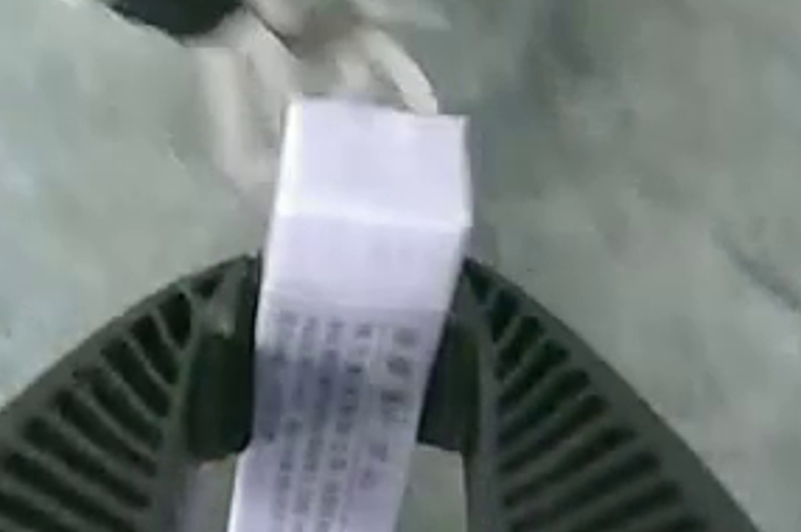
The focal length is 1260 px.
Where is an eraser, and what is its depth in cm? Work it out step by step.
Position in the image: (368, 208)
Endpoints: (257, 372), (420, 397)
Apparent size = √((420 - 257)² + (397 - 372)²) = 165 px
Real size ≈ 1.7 cm
Distance from the camera = focal length · real size / apparent size = 1260 · 1.7 / 165 = 13.0 cm
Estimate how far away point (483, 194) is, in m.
0.323
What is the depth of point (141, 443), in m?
0.106
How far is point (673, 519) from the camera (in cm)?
9.6
